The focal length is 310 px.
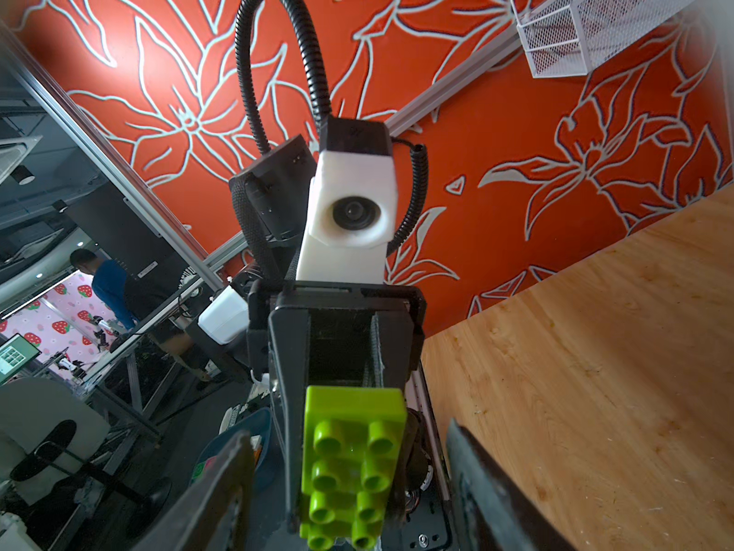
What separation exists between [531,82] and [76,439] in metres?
2.896

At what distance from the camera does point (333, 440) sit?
3.63 inches

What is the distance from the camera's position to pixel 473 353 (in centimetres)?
64.5

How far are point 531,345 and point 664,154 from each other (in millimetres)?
454

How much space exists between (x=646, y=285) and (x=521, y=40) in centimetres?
43.8

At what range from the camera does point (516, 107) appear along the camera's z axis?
0.583 meters

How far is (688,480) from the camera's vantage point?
1.192 feet

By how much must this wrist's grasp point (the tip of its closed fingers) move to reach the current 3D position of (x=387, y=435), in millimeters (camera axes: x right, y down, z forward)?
(10, -4, -3)

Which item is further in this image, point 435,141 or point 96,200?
point 96,200

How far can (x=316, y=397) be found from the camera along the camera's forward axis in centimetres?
9.7

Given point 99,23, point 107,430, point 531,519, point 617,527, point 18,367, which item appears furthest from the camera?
point 18,367

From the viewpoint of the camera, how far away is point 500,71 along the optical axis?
1.819 feet

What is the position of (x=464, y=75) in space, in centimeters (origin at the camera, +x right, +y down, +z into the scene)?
(16.7, -32.4, 53.9)

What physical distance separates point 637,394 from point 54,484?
2883 mm

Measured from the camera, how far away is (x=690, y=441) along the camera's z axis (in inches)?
15.13

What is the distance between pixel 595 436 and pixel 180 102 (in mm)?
821

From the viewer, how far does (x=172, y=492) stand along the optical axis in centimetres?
208.9

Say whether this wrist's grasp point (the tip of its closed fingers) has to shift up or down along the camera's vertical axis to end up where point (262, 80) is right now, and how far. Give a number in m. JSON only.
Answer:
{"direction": "up", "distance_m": 0.372}

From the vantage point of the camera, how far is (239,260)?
26.73 inches

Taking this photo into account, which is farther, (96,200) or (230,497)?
(96,200)

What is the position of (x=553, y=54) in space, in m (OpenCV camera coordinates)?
(0.280, -0.311, 0.474)

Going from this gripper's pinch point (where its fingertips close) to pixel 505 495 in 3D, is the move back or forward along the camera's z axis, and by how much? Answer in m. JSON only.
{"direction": "back", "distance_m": 0.026}

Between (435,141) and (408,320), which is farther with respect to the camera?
(435,141)

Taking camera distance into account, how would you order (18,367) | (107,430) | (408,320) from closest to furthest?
(408,320)
(107,430)
(18,367)

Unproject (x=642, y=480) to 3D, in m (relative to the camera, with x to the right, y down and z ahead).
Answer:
(0.319, 0.221, 0.380)

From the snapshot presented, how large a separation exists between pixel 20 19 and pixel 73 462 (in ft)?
8.000

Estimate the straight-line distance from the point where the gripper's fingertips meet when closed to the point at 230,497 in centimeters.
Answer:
3.6
